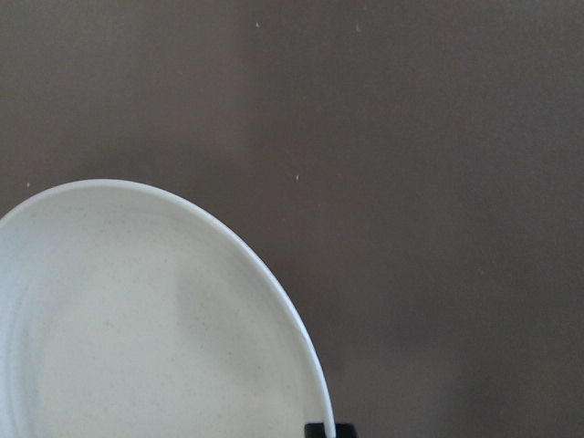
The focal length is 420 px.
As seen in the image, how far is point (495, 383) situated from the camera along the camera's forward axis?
0.592ft

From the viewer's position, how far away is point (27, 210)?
190mm

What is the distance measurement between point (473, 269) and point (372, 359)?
6.2cm

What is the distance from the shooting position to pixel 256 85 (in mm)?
220

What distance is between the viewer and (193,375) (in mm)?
194

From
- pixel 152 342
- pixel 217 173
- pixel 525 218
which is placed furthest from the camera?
pixel 217 173

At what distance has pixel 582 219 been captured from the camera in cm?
16.8

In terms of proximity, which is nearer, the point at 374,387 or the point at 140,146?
the point at 374,387

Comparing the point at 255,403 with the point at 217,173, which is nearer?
the point at 255,403

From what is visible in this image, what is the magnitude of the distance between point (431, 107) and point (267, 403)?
150 millimetres

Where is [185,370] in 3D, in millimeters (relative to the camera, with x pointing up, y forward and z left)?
(-71, 195, 49)

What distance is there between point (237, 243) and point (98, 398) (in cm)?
11.0

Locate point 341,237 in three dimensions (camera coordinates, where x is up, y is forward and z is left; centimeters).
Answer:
(-1.0, 20.4, -2.4)

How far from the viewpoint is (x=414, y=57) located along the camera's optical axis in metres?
0.191

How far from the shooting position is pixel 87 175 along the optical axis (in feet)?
0.870

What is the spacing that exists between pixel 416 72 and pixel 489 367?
0.439 ft

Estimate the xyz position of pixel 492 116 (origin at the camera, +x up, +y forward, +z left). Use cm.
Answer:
(4.3, 18.0, -8.5)

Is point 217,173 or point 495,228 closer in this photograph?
point 495,228

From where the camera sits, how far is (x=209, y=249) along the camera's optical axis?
188mm

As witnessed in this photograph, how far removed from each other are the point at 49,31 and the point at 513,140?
28.6 cm

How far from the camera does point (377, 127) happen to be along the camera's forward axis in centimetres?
19.8

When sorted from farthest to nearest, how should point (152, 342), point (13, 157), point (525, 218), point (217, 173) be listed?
point (13, 157), point (217, 173), point (152, 342), point (525, 218)

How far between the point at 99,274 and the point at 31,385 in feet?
0.249
